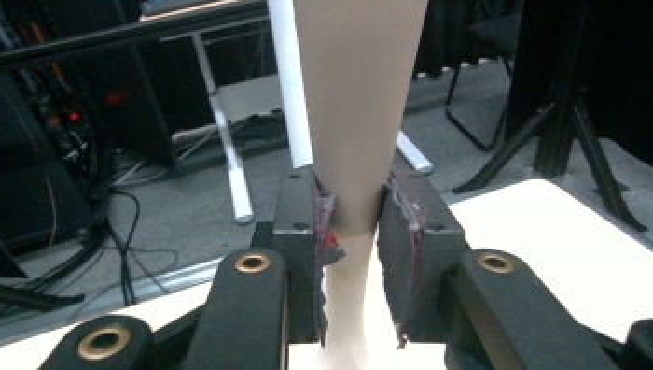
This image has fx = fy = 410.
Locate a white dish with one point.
I can't answer that: there isn't a white dish in the photo.

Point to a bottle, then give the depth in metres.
There isn't a bottle in this view.

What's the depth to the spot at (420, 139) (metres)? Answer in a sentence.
Looking through the camera, the spot at (420, 139) is about 1.87 m away.

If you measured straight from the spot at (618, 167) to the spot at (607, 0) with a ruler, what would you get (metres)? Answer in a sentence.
The actual distance between the spot at (618, 167) and the spot at (607, 0) is close to 0.67 m.

